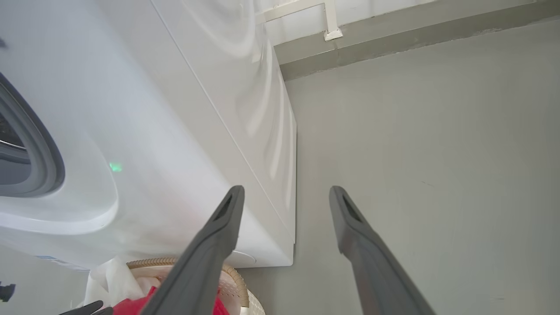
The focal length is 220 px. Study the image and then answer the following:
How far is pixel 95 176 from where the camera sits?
243 millimetres

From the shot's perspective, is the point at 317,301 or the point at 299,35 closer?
the point at 317,301

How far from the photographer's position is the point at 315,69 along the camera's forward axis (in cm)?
88.7

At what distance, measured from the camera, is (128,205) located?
25.3cm

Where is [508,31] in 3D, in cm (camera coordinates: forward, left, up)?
(73.8, -83.8, 46.4)

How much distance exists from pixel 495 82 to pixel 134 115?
2.803ft

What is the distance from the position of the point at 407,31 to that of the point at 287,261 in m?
0.892

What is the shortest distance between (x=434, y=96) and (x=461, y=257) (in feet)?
1.509

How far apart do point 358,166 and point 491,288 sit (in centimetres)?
31.3

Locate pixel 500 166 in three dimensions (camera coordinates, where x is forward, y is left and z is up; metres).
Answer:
(0.428, -0.457, -0.019)

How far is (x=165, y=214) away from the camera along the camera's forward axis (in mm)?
264

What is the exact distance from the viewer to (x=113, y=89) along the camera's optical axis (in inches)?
5.43

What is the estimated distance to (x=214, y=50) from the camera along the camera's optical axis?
0.738 ft

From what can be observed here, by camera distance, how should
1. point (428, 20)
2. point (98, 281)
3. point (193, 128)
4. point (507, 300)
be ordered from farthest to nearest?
point (428, 20) > point (98, 281) > point (507, 300) > point (193, 128)

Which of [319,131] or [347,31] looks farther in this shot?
[347,31]

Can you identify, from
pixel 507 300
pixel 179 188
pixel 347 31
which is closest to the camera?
pixel 179 188

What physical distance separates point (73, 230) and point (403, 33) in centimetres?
109.0

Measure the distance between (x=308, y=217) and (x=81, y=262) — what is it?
0.536 metres

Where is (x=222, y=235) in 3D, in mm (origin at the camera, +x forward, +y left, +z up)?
(76, 21, -28)

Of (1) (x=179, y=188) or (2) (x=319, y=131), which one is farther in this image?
(2) (x=319, y=131)

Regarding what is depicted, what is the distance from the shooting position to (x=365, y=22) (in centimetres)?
92.9

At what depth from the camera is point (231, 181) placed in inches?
8.74

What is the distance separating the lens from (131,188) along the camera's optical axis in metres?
0.225
